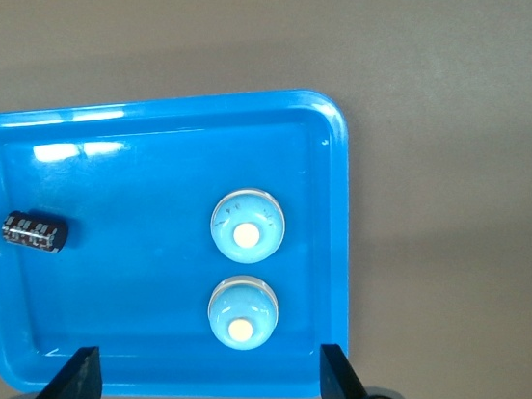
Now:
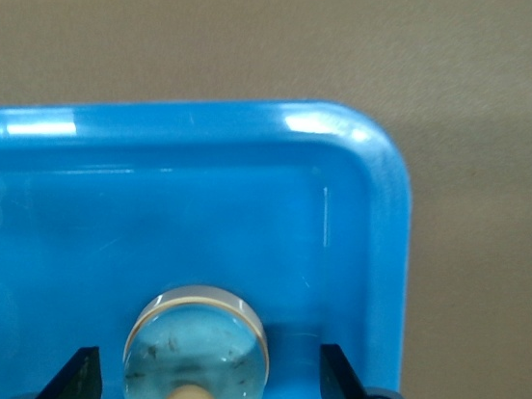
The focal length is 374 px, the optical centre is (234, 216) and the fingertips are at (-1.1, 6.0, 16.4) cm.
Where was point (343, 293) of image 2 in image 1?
[319, 186]
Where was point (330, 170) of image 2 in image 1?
[309, 124]
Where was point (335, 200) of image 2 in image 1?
[313, 140]
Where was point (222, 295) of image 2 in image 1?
[258, 190]
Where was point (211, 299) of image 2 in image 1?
[253, 191]
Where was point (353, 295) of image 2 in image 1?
[323, 185]
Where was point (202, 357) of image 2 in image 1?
[251, 210]
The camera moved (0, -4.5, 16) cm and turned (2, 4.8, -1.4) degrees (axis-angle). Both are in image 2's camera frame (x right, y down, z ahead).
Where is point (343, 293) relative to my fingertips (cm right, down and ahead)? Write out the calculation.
Match in image 1: (319, 186)
Lens distortion: small
With the camera's turn undone = (319, 186) rotated by (-2, -4.8, 1.4) degrees = (287, 201)
Disparity in y = 201 − 293 = -92 px
Pixels from centre = 201 − 216 = -15 px
Depth = (focal length × move down − pixels from centre × move ahead) ÷ disparity = (374 × (-4.5) − (-15) × 16) ÷ (-92) = (-1683 − (-240)) ÷ (-92) = -1443 ÷ (-92) = 15.7 cm
Right of the camera = (x − centre x) × depth ÷ focal length = (343 − 234) × 15.7 ÷ 374 = 4.6 cm
Down from the camera = (y − centre y) × depth ÷ focal length = (293 − 216) × 15.7 ÷ 374 = 3.2 cm
Offset = (right, down, depth) − fingertips = (4.6, 3.2, 15.7) − (-1.1, 6.0, 16.4) = (5.7, -2.8, -0.7) cm
Between the fingers? no
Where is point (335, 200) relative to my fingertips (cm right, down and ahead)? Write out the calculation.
Match in image 1: (313, 140)
Lens distortion: small
With the camera's turn undone = (313, 140) rotated by (-2, -4.8, 1.4) degrees = (282, 156)
Disparity in x = 282 − 335 = -53 px
Pixels from centre = 282 − 234 = 48 px
Depth = (focal length × move right − pixels from centre × move ahead) ÷ disparity = (374 × 0 − 48 × 16) ÷ (-53) = (0 − 768) ÷ (-53) = -768 ÷ (-53) = 14.5 cm
Right of the camera = (x − centre x) × depth ÷ focal length = (335 − 234) × 14.5 ÷ 374 = 3.9 cm
Down from the camera = (y − centre y) × depth ÷ focal length = (200 − 216) × 14.5 ÷ 374 = -0.6 cm
Offset = (right, down, depth) − fingertips = (3.9, -0.6, 14.5) − (-1.1, 6.0, 16.4) = (5.0, -6.6, -1.9) cm
Between the fingers? no
